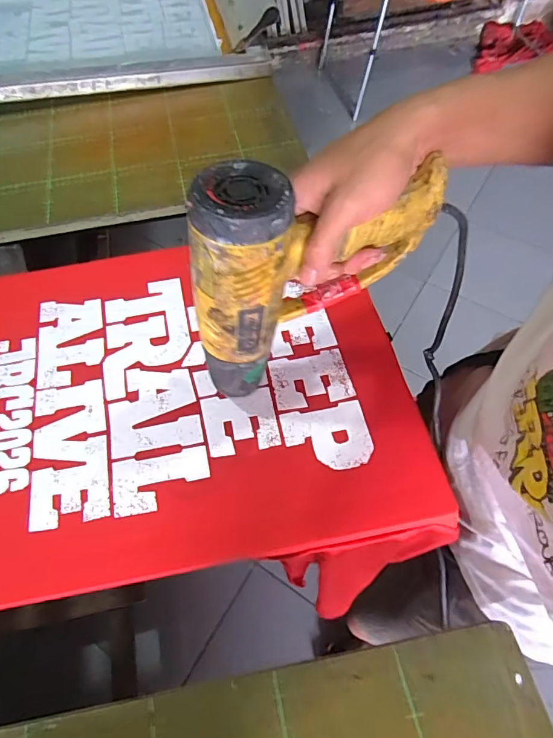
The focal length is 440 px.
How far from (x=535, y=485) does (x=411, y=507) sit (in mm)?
138

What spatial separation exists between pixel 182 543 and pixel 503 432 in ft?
0.985

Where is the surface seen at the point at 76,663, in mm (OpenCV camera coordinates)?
(-508, 744, 1077)

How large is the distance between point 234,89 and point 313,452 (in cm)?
67.7

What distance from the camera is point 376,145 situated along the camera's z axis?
29.7 centimetres

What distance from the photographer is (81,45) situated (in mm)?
812

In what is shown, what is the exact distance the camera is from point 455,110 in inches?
12.03

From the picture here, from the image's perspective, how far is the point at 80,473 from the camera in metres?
0.437

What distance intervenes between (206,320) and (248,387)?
0.107 meters

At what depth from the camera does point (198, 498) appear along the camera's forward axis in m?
0.433

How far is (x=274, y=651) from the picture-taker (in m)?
1.211

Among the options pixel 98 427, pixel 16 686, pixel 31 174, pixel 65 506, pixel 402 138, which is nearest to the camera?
pixel 402 138

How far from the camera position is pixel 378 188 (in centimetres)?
29.4

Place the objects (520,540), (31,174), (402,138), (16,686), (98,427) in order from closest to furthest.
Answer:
1. (402,138)
2. (520,540)
3. (98,427)
4. (31,174)
5. (16,686)

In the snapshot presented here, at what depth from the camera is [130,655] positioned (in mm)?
1137

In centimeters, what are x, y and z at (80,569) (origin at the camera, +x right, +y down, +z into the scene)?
(-18.3, 18.6, 39.4)

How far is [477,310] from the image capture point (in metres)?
1.863

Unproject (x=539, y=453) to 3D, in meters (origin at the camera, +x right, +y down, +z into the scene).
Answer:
(0.179, 0.058, 0.324)

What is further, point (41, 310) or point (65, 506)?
point (41, 310)

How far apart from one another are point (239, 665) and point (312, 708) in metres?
0.981

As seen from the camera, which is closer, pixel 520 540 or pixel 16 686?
pixel 520 540

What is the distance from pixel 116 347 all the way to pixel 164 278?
0.117 m

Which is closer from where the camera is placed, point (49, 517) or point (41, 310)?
point (49, 517)
